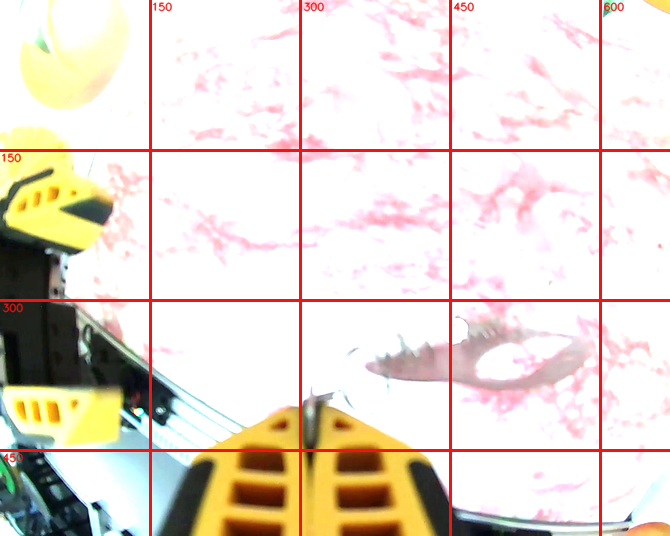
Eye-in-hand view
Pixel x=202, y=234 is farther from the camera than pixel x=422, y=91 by 80 mm.
